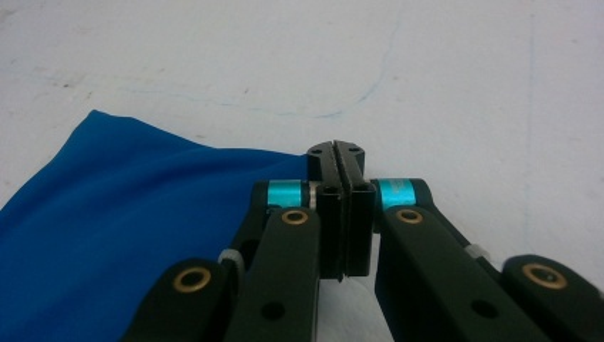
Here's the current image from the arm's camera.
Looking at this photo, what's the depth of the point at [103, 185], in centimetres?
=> 16cm
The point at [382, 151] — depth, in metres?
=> 0.15m
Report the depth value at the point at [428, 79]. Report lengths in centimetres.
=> 16cm
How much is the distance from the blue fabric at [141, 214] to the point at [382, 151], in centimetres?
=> 12cm
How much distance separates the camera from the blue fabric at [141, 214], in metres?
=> 0.15m
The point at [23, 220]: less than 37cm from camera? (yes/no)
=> yes
